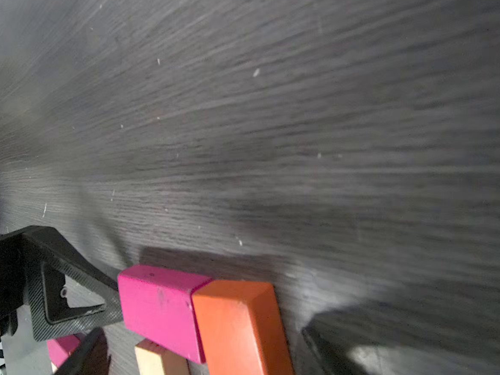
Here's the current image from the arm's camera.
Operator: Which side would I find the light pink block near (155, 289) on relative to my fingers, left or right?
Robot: left
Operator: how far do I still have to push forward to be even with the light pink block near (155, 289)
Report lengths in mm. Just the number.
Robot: 30
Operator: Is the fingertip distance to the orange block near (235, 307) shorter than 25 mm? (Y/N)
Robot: Y
